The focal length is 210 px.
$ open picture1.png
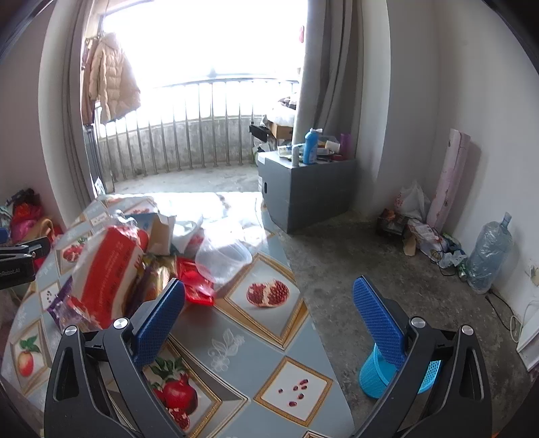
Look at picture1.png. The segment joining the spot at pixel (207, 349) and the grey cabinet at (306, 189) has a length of 40.0 inches.
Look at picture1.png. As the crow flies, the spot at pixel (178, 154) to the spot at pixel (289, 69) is 65.4 inches.
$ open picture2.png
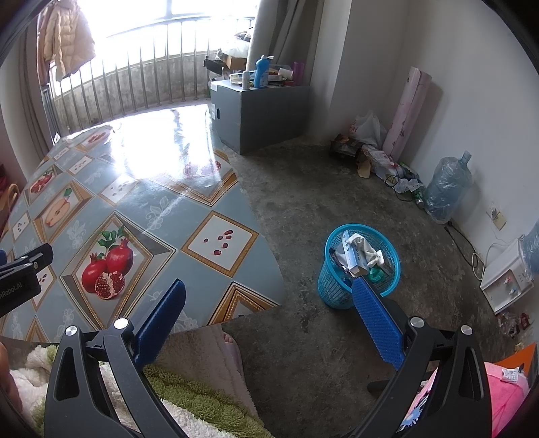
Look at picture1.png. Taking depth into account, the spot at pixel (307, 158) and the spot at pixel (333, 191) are 12.2 inches apart.
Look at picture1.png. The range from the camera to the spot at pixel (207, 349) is 8.2 inches.
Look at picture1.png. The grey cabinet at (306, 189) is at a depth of 44.2 inches.
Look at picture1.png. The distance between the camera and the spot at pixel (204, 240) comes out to 15.4 inches.
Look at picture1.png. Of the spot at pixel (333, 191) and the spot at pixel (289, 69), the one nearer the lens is the spot at pixel (333, 191).
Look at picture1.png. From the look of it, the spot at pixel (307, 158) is 41.5 inches from the camera.
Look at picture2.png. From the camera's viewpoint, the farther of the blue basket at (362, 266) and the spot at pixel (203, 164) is the blue basket at (362, 266).
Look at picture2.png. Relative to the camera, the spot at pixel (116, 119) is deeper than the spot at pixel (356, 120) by 16.7 inches.
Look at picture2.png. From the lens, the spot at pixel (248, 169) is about 43.6 inches away.
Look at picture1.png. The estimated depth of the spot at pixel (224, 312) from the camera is 10.2 inches.
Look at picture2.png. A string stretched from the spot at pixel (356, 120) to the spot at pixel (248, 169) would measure 34.6 inches.
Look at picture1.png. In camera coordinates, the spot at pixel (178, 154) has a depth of 84.8 inches.
